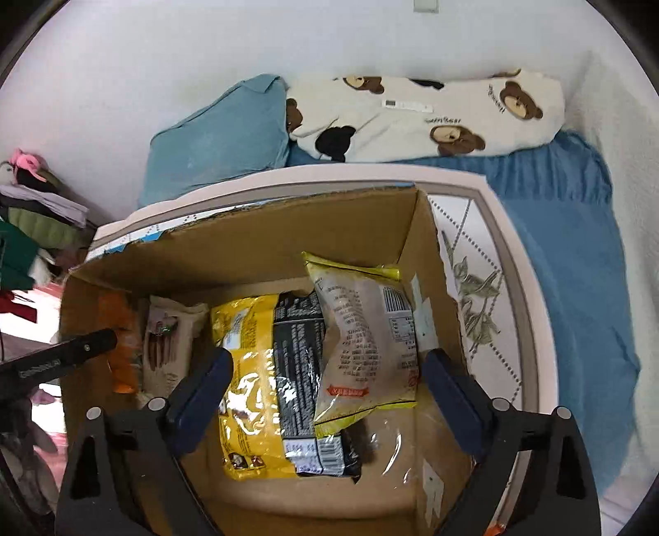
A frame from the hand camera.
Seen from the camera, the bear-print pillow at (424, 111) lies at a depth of twenty-four inches.
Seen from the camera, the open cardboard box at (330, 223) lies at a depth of six inches.
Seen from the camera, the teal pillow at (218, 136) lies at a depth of twenty-nine inches.
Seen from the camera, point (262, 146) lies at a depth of twenty-eight inches.
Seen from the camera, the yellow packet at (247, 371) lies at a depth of seven inches.
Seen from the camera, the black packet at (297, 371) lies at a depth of seven inches.
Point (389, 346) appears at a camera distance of six inches.
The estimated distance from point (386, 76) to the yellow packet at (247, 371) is thirty-six inches.
